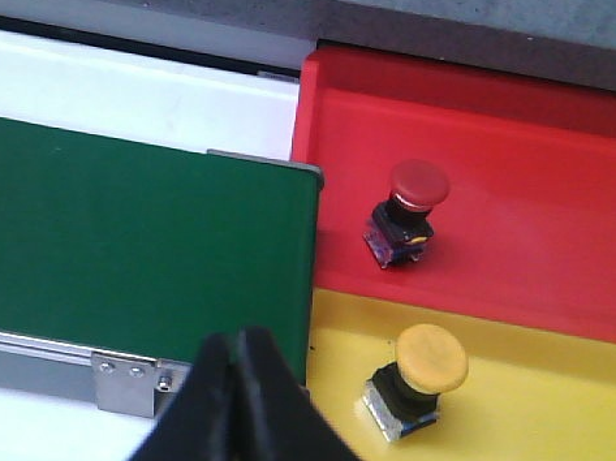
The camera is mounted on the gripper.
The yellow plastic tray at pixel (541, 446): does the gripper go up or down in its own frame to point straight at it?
down

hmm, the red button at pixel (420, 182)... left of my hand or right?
right

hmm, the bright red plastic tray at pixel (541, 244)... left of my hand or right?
right

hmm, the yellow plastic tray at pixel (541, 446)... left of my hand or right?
right

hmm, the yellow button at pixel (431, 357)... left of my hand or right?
right

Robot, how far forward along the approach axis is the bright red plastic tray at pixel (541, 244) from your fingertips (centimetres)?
35.1

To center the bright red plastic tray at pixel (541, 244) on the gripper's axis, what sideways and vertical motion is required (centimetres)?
right: 22.8, down: 12.7

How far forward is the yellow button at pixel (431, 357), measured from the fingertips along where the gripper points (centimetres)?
19.0

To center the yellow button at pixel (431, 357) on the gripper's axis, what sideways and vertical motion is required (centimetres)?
right: 10.0, down: 12.1

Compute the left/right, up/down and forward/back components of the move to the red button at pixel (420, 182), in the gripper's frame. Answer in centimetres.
right: 11.5, down: 5.9, forward: 29.3

